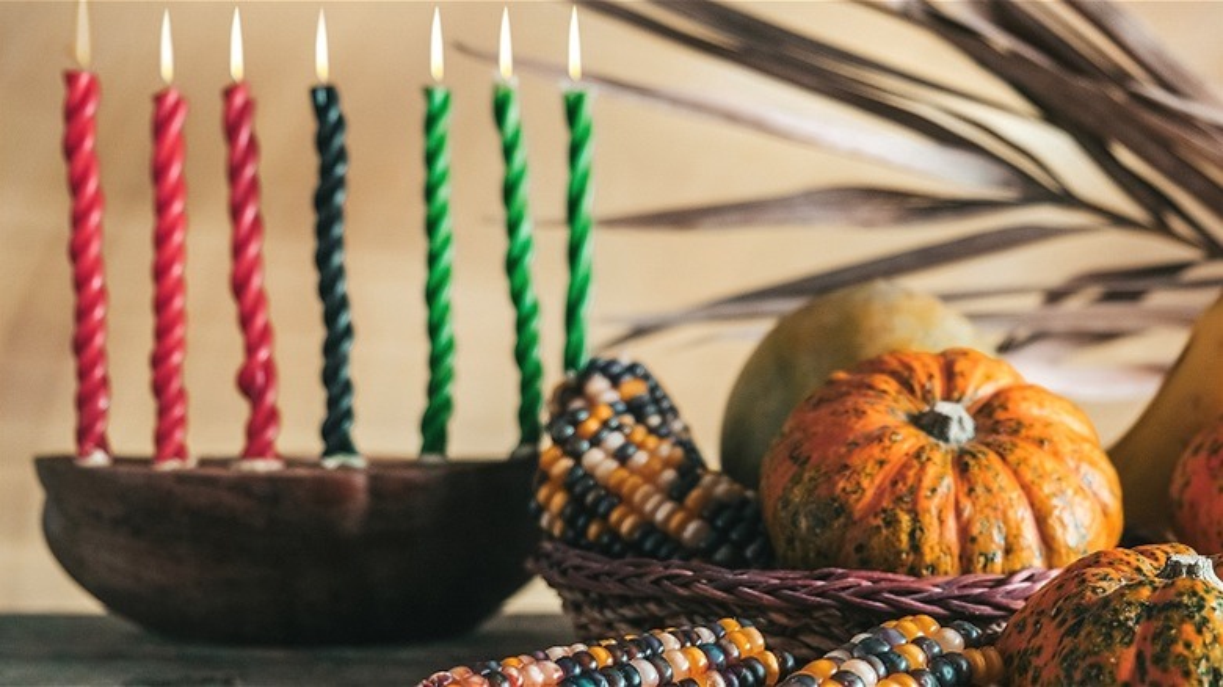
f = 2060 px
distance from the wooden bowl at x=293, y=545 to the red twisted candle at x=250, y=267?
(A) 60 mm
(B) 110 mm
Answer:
(B) 110 mm
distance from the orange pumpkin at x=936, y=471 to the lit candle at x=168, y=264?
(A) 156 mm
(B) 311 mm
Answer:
(B) 311 mm
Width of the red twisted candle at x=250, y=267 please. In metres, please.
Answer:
0.011 m
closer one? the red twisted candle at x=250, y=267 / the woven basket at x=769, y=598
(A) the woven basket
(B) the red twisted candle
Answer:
(A) the woven basket
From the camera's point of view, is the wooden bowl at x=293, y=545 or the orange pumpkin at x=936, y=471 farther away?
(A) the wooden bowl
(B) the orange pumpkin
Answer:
(A) the wooden bowl
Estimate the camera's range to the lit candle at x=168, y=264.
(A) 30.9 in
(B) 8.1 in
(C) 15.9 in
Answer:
(A) 30.9 in
